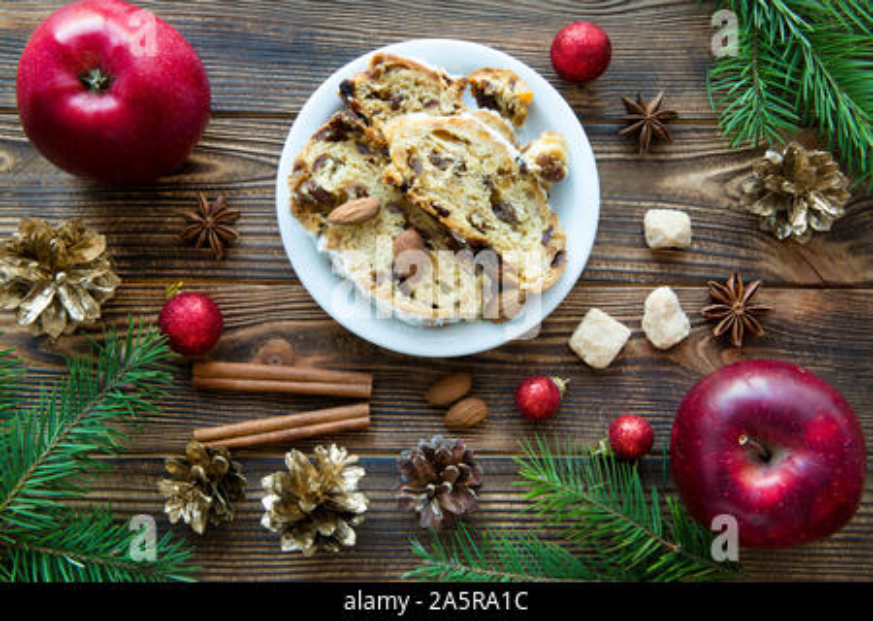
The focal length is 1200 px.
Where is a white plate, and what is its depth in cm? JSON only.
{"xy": [563, 202], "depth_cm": 52.8}
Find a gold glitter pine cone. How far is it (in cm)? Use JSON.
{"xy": [796, 193], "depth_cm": 53.9}
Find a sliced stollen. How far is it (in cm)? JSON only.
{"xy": [375, 228], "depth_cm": 51.8}
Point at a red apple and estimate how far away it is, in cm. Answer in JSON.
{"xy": [769, 453], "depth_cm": 49.5}
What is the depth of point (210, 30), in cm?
55.1
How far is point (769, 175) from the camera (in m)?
0.541
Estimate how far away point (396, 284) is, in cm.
51.1
